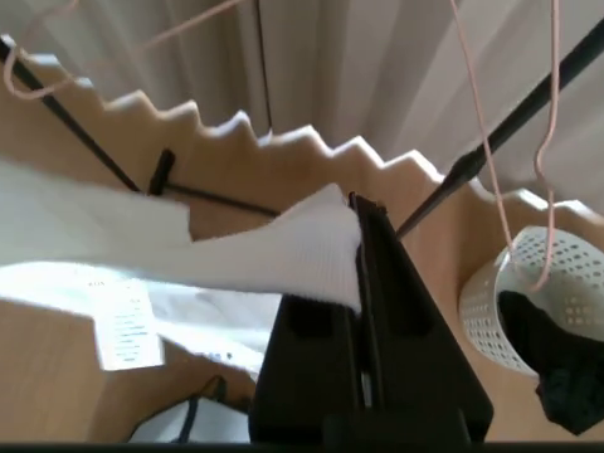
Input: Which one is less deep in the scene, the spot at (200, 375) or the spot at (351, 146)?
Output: The spot at (200, 375).
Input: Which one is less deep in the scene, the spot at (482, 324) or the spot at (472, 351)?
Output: The spot at (482, 324).
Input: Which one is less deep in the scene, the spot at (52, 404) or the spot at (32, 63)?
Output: The spot at (52, 404).
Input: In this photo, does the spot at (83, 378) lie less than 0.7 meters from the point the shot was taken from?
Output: No.
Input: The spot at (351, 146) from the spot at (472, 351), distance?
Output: Approx. 0.80 meters.
